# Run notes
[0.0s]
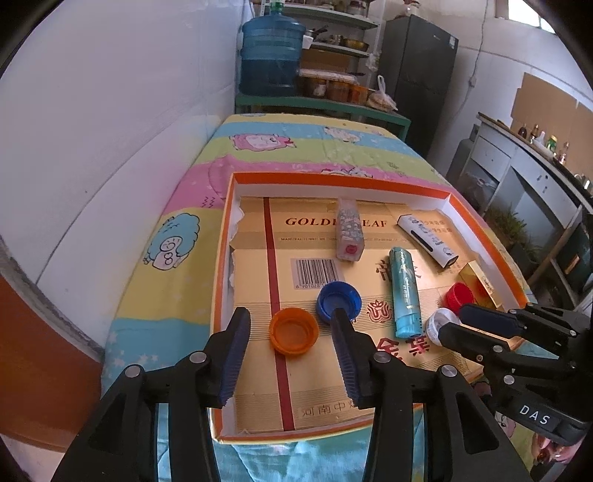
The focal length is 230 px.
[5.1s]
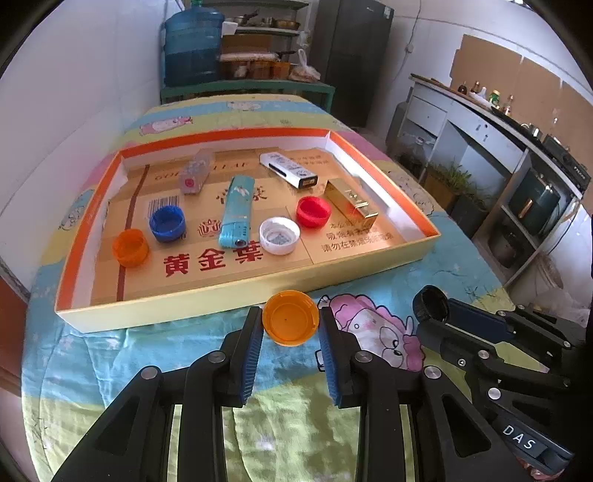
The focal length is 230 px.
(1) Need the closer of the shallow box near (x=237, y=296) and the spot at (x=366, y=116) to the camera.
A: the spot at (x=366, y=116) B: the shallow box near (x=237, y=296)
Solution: B
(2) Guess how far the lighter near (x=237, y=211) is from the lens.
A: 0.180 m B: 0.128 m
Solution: A
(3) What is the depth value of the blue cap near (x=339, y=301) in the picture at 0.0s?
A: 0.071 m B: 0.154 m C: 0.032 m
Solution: B
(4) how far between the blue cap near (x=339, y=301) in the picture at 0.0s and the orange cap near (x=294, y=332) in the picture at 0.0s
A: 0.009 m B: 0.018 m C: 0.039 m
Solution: C
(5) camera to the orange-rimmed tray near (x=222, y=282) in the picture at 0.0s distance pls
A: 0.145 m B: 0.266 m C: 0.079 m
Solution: A
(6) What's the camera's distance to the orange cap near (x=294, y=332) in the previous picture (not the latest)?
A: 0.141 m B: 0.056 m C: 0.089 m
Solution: A
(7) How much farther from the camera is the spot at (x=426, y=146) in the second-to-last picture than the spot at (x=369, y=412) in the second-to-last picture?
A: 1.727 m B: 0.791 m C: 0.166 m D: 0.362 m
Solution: A
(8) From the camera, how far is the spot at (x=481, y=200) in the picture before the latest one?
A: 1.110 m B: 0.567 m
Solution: A
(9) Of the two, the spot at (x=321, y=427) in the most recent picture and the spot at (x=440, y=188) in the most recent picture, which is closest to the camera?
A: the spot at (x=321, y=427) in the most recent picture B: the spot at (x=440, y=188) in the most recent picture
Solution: A
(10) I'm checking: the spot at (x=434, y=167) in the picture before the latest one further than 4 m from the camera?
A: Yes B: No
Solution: B
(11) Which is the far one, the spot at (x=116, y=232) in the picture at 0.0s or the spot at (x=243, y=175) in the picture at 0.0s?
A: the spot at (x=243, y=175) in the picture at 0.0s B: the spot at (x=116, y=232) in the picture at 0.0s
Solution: A
